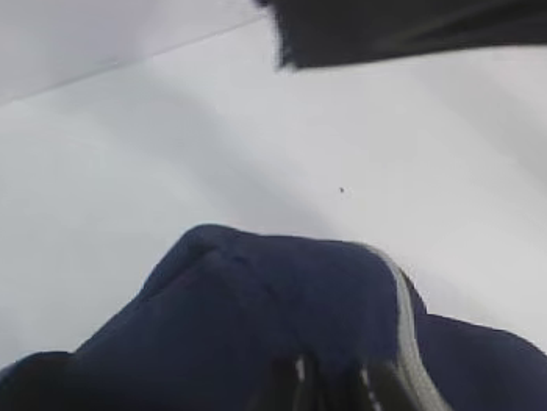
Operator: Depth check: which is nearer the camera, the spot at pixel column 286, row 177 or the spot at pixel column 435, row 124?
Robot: the spot at pixel column 286, row 177
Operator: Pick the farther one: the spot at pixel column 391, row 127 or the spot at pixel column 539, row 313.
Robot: the spot at pixel column 391, row 127
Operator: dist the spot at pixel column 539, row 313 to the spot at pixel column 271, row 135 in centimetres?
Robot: 20.9 cm
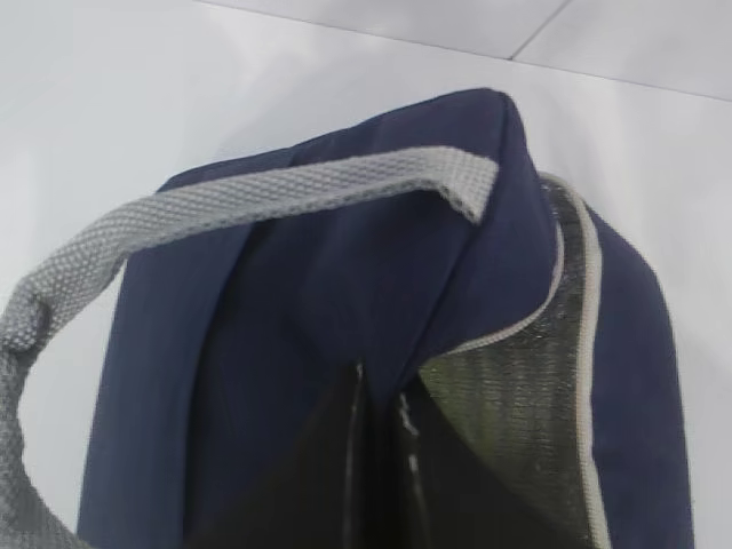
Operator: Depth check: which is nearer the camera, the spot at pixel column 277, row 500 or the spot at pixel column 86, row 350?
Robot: the spot at pixel column 277, row 500
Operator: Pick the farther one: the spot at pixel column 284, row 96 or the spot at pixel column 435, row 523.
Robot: the spot at pixel column 284, row 96
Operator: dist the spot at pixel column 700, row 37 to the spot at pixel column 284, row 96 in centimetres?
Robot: 36.2 cm
